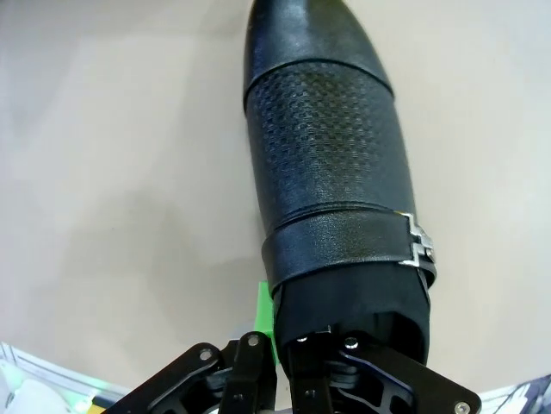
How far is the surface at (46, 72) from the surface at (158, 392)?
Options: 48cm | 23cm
23cm
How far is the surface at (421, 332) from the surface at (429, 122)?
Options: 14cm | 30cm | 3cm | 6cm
14cm
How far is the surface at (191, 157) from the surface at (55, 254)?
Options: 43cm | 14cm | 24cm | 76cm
14cm
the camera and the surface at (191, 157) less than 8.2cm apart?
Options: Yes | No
No
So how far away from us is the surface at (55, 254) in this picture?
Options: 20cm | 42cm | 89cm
20cm
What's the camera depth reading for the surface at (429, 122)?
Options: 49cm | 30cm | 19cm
19cm
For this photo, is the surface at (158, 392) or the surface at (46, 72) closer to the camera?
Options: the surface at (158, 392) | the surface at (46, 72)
the surface at (158, 392)
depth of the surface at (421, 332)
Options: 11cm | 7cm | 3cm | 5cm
11cm
